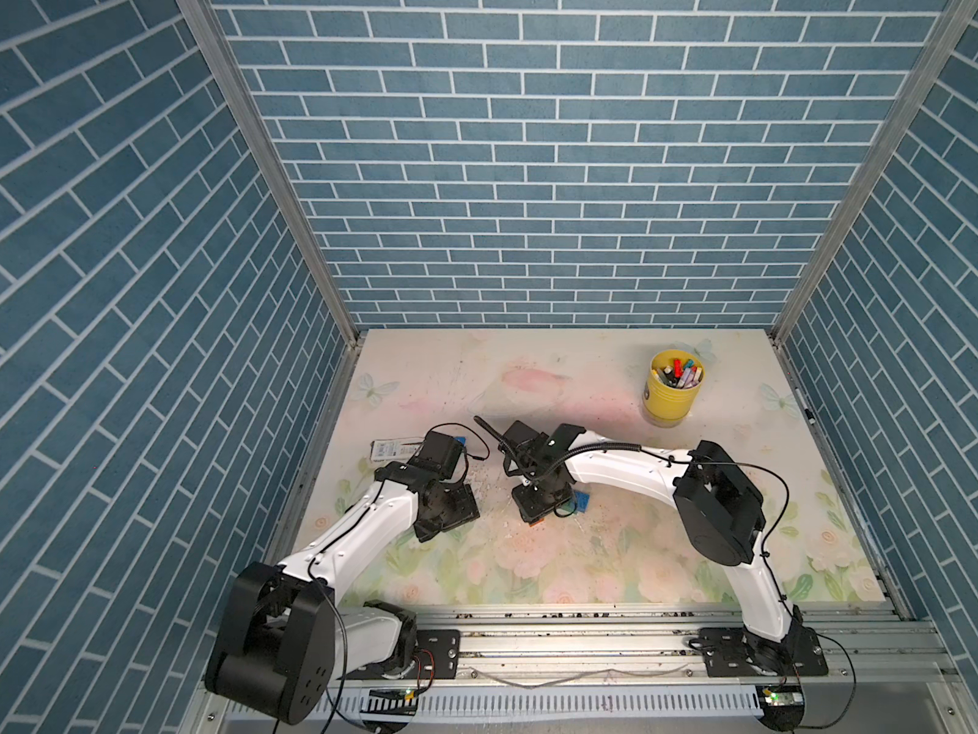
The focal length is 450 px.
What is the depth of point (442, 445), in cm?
70.3
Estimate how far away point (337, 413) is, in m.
1.081
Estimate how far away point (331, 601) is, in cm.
42.1
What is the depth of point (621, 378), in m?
1.146
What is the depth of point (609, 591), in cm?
82.1
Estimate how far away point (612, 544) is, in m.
0.877
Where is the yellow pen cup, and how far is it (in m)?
(675, 377), 1.000 m
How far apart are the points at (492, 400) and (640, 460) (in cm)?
56.9
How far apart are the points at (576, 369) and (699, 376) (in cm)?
32.5
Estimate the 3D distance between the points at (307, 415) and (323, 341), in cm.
19.1
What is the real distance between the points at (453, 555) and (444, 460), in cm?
25.9
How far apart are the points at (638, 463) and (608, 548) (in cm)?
36.4
